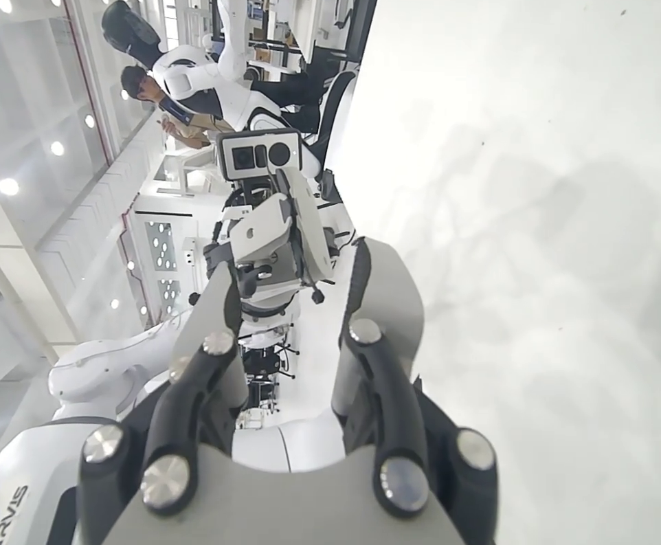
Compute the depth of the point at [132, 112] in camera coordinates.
5351 millimeters
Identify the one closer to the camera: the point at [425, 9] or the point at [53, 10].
the point at [425, 9]
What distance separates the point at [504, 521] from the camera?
218 millimeters
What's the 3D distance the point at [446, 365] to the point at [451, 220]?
125 millimeters
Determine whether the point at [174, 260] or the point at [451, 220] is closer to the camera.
the point at [451, 220]
